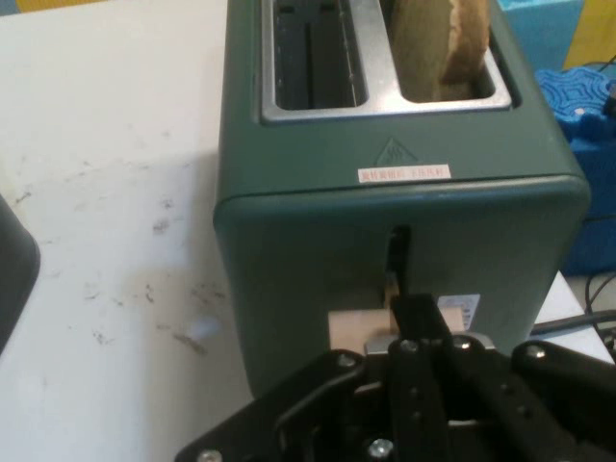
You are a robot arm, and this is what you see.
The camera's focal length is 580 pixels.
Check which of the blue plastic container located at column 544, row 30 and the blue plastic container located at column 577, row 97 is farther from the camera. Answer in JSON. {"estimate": "blue plastic container located at column 544, row 30"}
